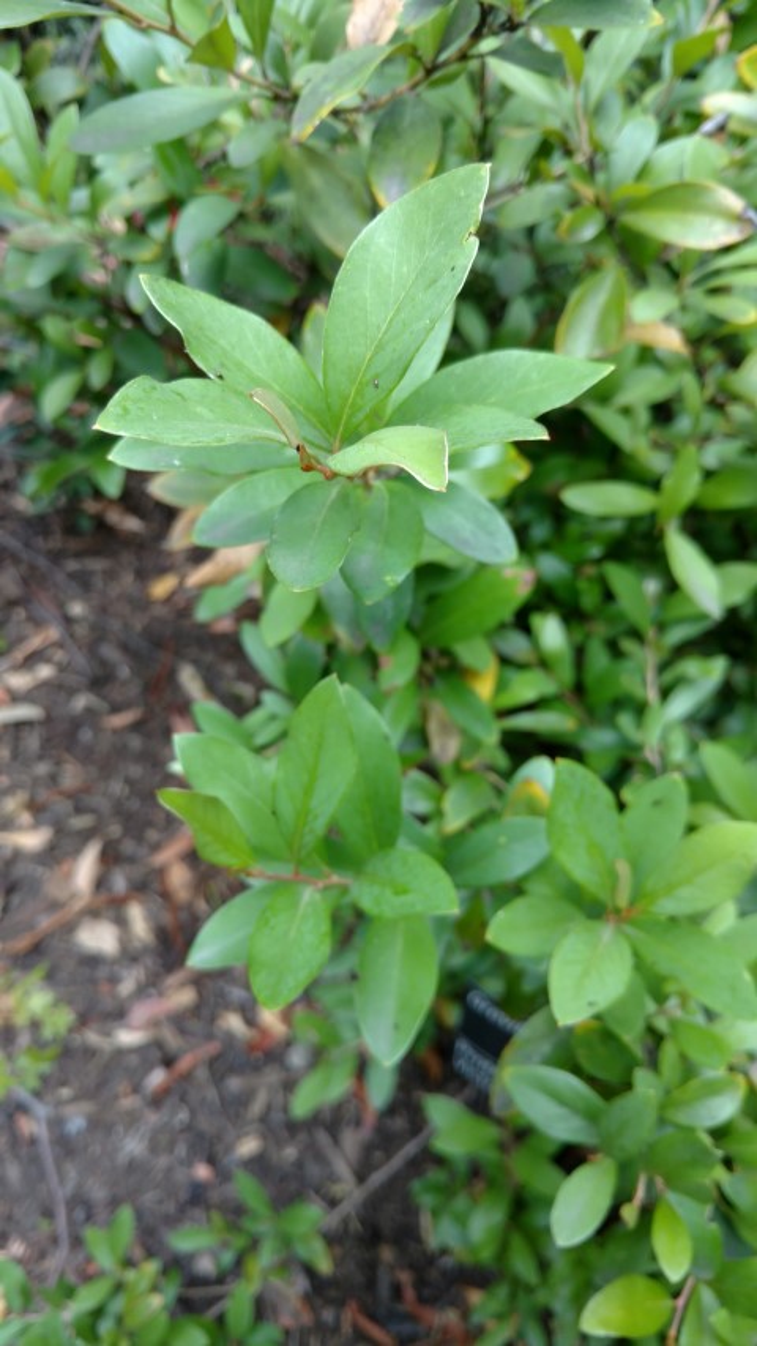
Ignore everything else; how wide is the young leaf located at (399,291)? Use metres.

about 0.028 m

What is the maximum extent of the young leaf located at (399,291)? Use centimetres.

about 7.7 cm

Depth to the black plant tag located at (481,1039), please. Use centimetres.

about 55.8 cm

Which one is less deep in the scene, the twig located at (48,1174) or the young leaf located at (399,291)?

the young leaf

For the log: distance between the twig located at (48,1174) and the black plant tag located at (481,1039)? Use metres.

about 0.294 m

